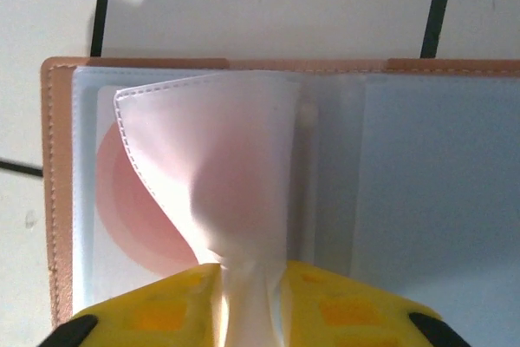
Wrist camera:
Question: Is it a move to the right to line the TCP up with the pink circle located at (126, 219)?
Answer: no

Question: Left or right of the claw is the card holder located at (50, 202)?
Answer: left

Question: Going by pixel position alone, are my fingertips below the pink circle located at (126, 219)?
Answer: yes

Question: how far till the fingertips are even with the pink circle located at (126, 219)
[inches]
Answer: 0.8 in

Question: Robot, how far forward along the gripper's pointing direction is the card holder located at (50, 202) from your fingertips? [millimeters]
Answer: 29 mm

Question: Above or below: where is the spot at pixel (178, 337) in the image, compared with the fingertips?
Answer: below

